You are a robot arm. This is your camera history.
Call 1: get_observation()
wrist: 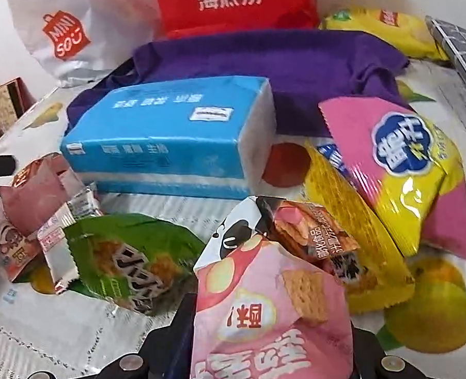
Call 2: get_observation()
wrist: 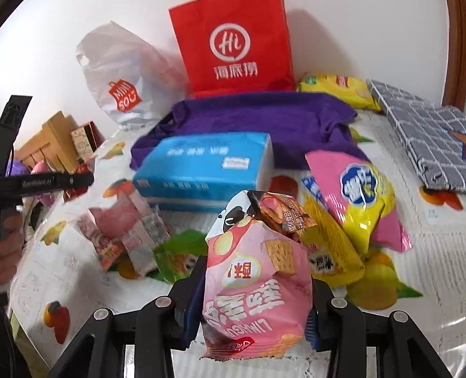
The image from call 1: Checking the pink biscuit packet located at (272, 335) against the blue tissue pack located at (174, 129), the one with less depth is the pink biscuit packet.
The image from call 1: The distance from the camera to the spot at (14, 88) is seventy-four centimetres.
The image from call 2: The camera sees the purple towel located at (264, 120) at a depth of thirty-nine centimetres.
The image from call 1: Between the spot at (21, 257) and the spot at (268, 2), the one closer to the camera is the spot at (21, 257).
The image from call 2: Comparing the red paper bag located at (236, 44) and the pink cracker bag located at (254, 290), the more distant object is the red paper bag.
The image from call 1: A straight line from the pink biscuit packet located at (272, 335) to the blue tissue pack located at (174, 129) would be sixteen centimetres long.
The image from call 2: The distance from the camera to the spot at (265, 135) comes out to twenty-four centimetres.
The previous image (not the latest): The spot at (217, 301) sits eight centimetres from the camera.
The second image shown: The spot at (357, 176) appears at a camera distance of sixteen centimetres.
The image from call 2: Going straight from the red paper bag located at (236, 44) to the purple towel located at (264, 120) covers seventeen centimetres.
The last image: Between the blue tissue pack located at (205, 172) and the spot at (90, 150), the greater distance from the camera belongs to the spot at (90, 150).
